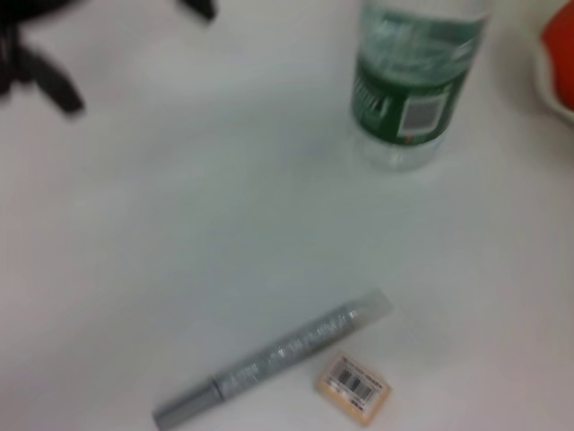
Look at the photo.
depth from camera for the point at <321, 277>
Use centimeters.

Approximately 29.8 cm.

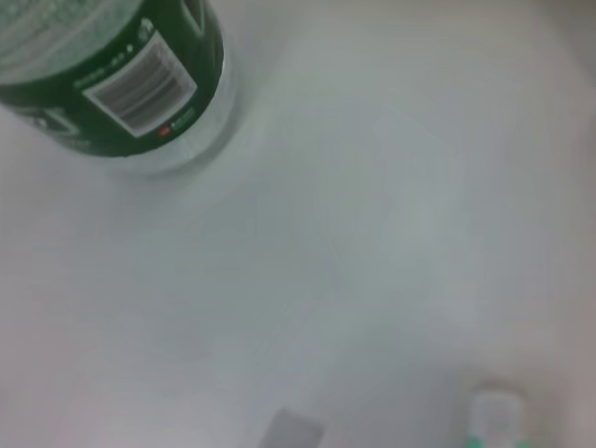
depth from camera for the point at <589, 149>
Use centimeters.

Approximately 19.8 cm.

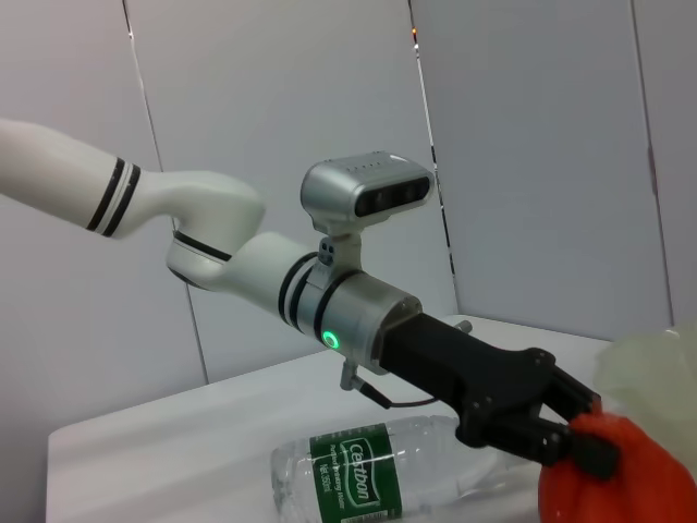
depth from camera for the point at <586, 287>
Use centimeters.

Approximately 77.5 cm.

